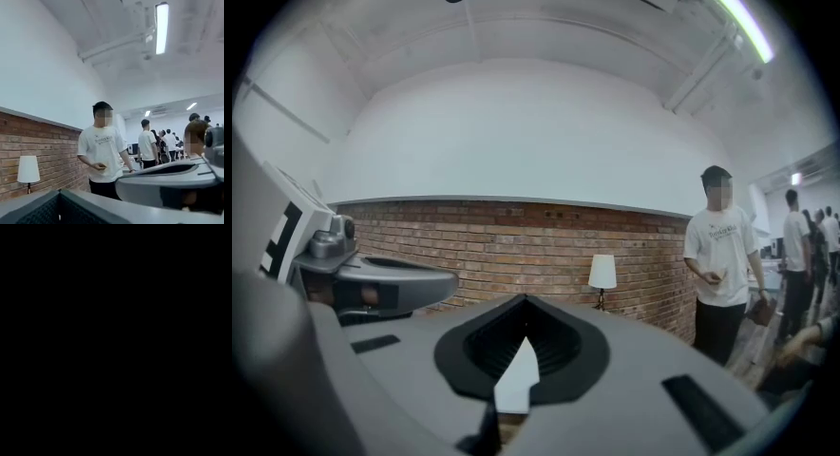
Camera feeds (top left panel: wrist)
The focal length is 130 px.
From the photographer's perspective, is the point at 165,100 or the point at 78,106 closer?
the point at 78,106

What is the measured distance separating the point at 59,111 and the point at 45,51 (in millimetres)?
629

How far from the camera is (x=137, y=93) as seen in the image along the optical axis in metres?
3.96

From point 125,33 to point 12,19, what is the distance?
226.1 centimetres

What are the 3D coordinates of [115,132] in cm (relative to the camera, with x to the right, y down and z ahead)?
(3.9, 20.7, 135.4)

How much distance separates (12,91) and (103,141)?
91.9cm

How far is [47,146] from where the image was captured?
1051 mm

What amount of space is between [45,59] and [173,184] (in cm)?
132.2

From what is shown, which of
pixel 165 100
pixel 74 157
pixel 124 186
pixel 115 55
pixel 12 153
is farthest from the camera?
pixel 165 100

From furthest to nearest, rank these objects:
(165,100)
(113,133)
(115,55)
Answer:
(165,100)
(115,55)
(113,133)

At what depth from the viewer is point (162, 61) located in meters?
3.69

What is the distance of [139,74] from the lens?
12.995 feet

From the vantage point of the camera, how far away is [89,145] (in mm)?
1222

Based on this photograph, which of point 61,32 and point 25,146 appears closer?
point 25,146

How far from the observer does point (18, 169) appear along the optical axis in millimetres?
653

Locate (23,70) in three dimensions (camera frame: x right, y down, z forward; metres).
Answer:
(-0.607, -0.331, 0.760)

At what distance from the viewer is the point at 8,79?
0.61 meters

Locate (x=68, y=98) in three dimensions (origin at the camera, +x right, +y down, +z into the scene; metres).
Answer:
(-0.487, -0.165, 1.408)

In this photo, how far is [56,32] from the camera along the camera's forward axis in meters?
1.50

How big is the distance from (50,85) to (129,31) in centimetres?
220.9

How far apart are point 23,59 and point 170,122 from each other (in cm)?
536.1

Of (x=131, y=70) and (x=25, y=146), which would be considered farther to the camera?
(x=131, y=70)

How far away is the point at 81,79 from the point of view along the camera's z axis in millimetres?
2038
